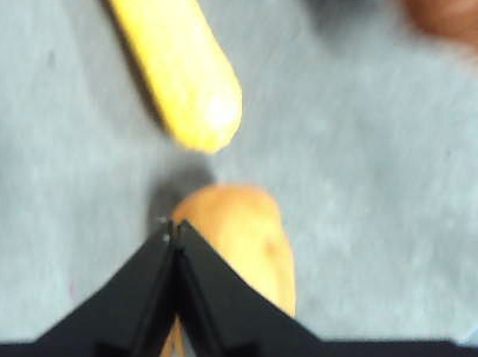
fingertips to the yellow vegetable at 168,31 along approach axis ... 15.2 centimetres.
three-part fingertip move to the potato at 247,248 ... 3.1 centimetres right, then 5.7 centimetres down, then 8.4 centimetres forward.
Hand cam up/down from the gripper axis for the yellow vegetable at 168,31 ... Up.
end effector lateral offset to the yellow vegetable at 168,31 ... 0.3 centimetres left.
